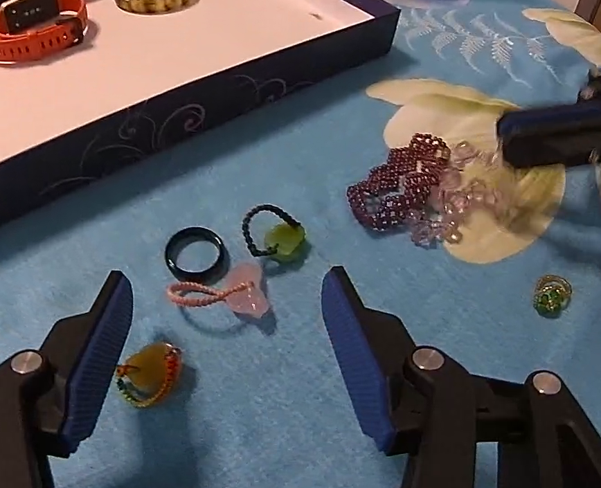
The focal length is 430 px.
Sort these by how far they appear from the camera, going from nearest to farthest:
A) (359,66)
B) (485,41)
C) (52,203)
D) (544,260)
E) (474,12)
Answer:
(52,203) < (544,260) < (359,66) < (485,41) < (474,12)

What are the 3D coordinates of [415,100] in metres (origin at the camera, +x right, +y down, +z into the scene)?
(0.068, -0.079, 0.229)

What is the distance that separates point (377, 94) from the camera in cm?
22.7

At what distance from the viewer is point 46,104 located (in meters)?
0.18

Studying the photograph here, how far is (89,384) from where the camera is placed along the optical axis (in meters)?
0.08

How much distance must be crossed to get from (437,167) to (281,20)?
150 millimetres

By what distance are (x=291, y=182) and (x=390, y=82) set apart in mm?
104

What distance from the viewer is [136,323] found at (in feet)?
0.45

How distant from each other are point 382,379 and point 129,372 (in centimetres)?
7.8

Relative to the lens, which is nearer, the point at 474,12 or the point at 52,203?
the point at 52,203

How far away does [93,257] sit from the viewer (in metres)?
0.14

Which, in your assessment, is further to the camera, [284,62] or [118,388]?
[284,62]

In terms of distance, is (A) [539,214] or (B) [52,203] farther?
(A) [539,214]

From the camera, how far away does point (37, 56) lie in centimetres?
19.8

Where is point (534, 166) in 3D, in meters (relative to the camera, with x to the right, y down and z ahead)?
(0.098, -0.027, 0.155)

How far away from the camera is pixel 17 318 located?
125 millimetres

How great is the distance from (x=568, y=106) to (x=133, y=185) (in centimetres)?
18.9

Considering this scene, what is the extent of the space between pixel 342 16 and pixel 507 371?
0.24 meters

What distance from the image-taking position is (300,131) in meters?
0.20

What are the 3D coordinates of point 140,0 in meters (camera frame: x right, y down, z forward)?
(-0.103, -0.161, 0.235)

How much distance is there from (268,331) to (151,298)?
0.137ft

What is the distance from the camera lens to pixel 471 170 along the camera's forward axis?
20.4 centimetres

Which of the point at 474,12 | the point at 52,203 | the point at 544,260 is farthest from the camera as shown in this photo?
the point at 474,12
